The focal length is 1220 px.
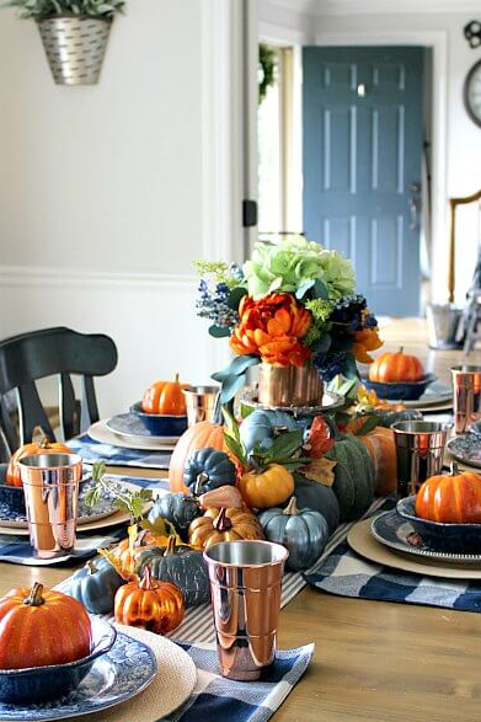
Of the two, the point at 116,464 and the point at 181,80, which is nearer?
the point at 116,464

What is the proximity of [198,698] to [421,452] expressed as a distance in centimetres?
84

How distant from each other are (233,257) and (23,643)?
10.8ft

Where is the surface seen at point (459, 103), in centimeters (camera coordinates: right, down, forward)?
(192, -225, 1081)

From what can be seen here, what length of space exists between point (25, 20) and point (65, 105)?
0.33 m

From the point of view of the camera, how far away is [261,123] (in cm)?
1039

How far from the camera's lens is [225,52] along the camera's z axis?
4292mm

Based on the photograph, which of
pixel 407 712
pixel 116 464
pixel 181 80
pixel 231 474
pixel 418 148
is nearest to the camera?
pixel 407 712

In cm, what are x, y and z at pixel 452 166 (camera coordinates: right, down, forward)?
(188, -173, 1092)

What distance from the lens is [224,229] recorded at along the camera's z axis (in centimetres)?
438

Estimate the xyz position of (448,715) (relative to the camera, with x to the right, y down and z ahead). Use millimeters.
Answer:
(208, 354, 1197)

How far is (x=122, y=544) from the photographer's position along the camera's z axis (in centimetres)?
154

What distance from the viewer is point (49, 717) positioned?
1121 millimetres

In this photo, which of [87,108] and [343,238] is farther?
[343,238]

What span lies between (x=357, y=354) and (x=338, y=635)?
2.19ft

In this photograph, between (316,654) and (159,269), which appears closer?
(316,654)

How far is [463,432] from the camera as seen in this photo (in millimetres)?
2390

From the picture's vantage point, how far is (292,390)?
1948 mm

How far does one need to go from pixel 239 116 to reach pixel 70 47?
2.10ft

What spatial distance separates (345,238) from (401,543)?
8.94 m

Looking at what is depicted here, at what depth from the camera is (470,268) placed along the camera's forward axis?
1087cm

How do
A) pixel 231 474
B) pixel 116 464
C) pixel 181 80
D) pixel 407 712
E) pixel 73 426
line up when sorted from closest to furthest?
1. pixel 407 712
2. pixel 231 474
3. pixel 116 464
4. pixel 73 426
5. pixel 181 80

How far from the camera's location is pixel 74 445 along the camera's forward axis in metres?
2.47
